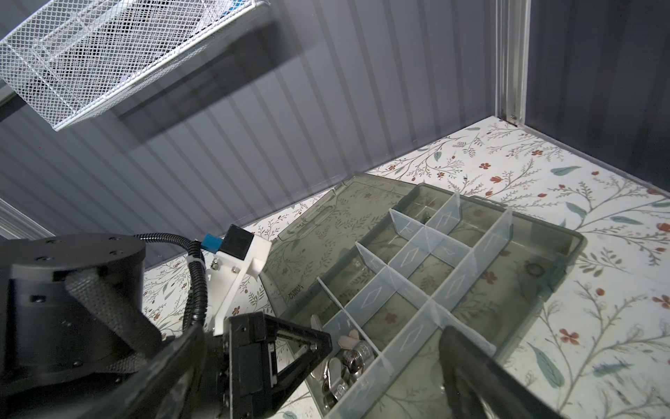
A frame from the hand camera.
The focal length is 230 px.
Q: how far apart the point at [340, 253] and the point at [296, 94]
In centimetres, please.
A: 32
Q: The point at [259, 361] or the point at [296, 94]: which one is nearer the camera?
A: point at [259, 361]
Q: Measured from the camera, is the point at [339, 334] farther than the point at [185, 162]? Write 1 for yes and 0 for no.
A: 0
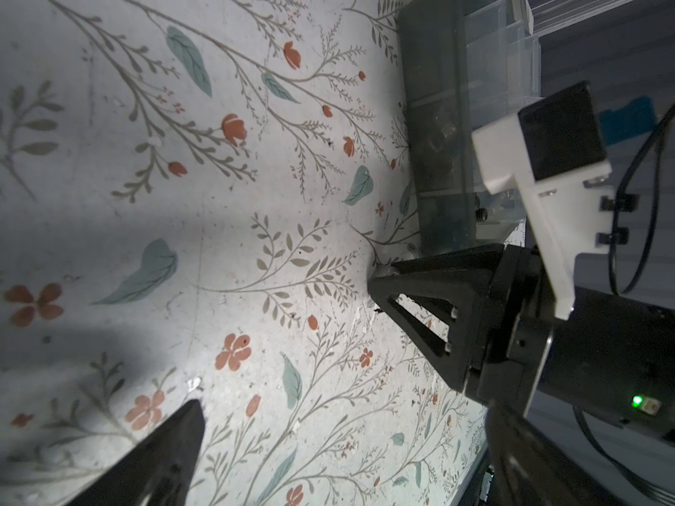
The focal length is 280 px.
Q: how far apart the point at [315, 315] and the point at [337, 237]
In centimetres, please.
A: 5
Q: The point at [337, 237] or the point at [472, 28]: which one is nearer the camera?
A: point at [337, 237]
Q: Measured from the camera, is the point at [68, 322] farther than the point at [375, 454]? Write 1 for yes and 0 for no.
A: 0
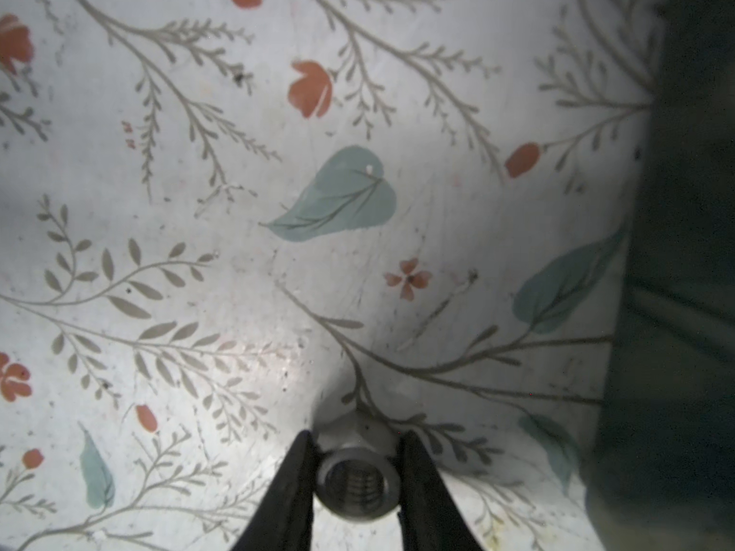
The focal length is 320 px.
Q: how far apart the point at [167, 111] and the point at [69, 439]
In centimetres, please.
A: 11
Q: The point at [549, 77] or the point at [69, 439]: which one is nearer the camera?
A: point at [549, 77]
